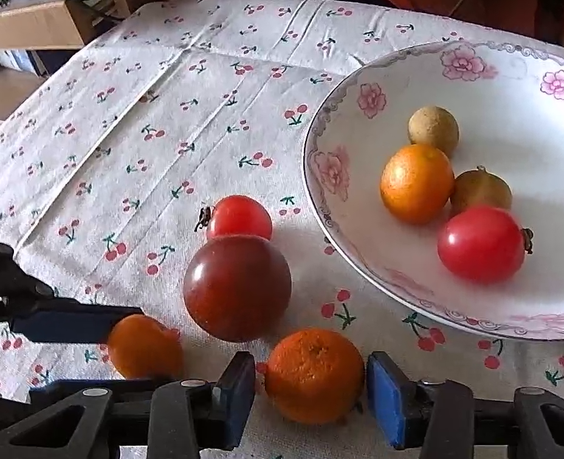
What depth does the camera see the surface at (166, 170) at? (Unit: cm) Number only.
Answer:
25.4
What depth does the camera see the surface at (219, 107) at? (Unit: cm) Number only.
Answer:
28.2
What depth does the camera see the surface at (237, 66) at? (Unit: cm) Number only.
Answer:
30.2
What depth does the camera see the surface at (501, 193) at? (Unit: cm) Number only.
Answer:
17.1
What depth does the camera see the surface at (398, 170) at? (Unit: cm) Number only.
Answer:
18.0
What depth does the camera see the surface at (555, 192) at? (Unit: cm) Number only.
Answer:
18.8
